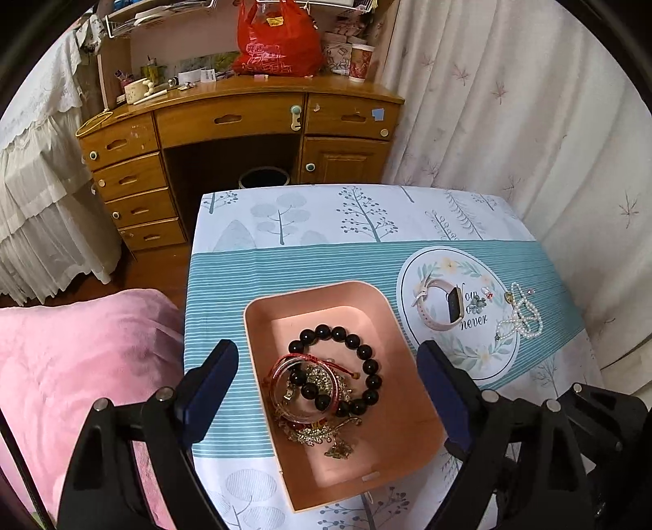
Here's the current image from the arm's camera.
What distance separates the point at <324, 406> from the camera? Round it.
18 cm.
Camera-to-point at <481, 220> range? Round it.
41 cm.
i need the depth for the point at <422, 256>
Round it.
33 cm.
